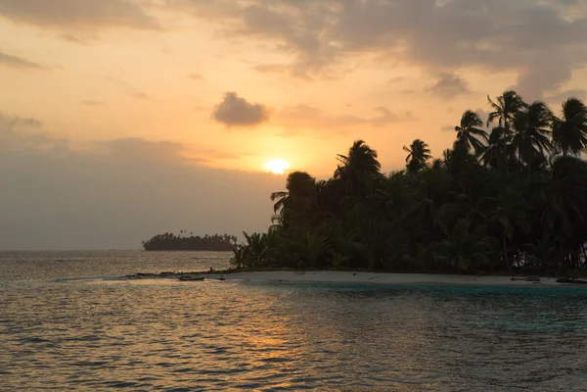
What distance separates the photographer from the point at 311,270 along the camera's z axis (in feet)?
220

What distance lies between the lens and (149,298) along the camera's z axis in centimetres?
4509

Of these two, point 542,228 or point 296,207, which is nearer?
point 542,228

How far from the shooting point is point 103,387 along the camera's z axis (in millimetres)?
15836

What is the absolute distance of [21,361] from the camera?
19797 mm

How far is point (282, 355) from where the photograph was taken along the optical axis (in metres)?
20.7

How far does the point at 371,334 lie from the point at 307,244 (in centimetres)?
4399

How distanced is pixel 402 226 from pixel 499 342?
40.6m

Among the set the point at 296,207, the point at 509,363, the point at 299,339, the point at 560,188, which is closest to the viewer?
the point at 509,363

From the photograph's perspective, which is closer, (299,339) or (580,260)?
(299,339)

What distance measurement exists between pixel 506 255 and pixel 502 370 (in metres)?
43.9

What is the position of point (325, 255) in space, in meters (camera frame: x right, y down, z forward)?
(4.10, 7.63, 70.75)

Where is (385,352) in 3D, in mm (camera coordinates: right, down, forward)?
(3571, 6026, 21188)

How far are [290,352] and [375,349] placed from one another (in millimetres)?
3425

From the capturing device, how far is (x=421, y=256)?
60.7 metres

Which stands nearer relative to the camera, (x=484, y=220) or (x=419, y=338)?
(x=419, y=338)

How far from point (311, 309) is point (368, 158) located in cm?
4010

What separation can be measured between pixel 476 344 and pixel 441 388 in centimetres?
832

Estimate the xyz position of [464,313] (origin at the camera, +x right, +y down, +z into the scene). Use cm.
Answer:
(1054, 722, 3388)

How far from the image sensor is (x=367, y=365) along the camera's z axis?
61.9 ft

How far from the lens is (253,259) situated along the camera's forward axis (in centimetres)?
7481

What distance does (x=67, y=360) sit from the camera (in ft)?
65.5

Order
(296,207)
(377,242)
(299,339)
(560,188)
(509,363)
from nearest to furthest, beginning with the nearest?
(509,363) → (299,339) → (560,188) → (377,242) → (296,207)
